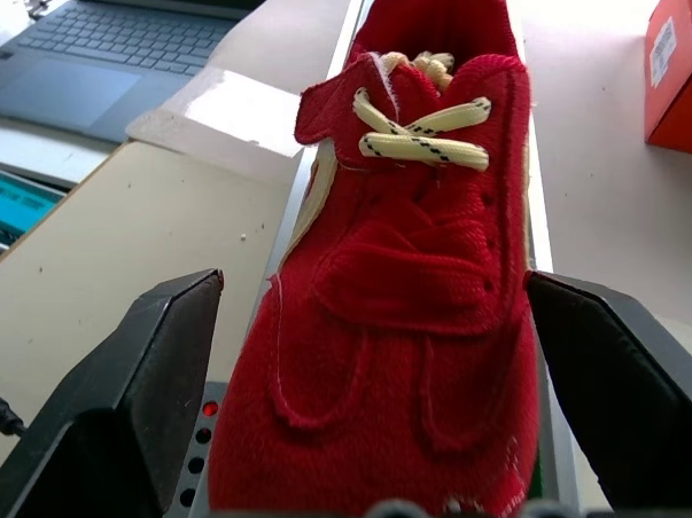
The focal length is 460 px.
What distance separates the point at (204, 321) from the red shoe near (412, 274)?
1.7 inches.

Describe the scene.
A red shoe with pale, dark-flecked laces sits between two black gripper fingers. Behind it are light-coloured work surfaces, with part of a laptop at the upper left and a red box-like object at the upper right.

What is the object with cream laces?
It is a fuzzy red shoe.

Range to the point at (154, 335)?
2.7 inches.

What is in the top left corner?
A laptop

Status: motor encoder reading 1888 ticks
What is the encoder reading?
The encoder reads 1888 ticks.

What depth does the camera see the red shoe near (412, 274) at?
3.7 inches.

